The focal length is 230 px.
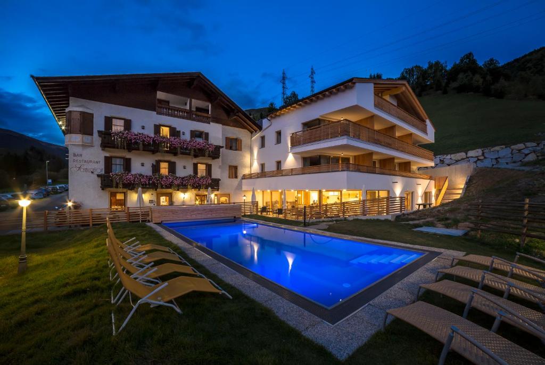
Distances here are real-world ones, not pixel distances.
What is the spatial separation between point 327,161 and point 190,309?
19.3m

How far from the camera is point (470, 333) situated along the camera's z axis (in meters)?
2.56

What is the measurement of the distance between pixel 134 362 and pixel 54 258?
6.97 metres

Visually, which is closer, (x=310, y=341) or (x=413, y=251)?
(x=310, y=341)

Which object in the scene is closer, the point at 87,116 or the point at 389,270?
the point at 389,270

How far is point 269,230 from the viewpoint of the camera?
12641 millimetres

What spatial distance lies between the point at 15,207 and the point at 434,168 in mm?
50173

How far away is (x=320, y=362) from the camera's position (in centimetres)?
265

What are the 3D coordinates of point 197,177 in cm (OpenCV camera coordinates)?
(-660, -47, 2016)

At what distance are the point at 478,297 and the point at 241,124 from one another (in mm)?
23768

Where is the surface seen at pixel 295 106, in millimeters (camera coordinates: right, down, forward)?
(2114, -7114, 21484)

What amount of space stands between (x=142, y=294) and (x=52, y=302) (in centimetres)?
228

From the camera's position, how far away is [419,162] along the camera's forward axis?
24875 millimetres

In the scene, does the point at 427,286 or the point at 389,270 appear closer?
the point at 427,286

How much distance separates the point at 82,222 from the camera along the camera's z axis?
1427cm

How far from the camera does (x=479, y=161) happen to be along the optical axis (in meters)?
24.1

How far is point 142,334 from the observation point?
308cm

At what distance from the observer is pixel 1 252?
8.50 m

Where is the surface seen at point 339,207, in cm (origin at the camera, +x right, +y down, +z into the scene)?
(480, 176, 1653)

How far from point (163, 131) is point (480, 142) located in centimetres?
3458

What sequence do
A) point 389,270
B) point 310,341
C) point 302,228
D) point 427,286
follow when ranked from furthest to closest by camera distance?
point 302,228
point 389,270
point 427,286
point 310,341

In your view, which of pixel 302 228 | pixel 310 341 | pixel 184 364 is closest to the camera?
pixel 184 364

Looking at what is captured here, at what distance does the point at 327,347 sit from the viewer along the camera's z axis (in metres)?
2.92
